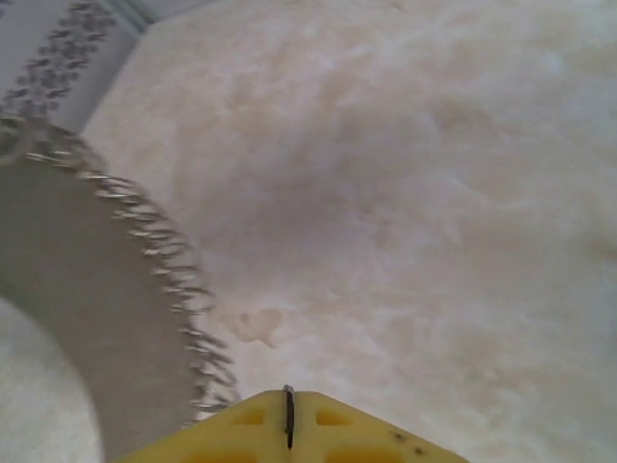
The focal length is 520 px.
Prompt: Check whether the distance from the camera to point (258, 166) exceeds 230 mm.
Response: yes

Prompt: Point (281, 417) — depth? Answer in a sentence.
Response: Relative to the camera, point (281, 417) sits at a depth of 80 mm.

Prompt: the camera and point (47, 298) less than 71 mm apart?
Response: no

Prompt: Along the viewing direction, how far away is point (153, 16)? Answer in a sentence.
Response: The distance between the lens and point (153, 16) is 857 mm.

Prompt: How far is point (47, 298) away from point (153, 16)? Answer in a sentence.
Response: Taking depth into account, point (47, 298) and point (153, 16) are 810 mm apart.

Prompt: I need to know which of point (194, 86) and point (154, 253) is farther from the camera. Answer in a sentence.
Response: For point (194, 86) versus point (154, 253), the deeper object is point (194, 86).

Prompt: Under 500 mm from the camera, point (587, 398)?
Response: yes

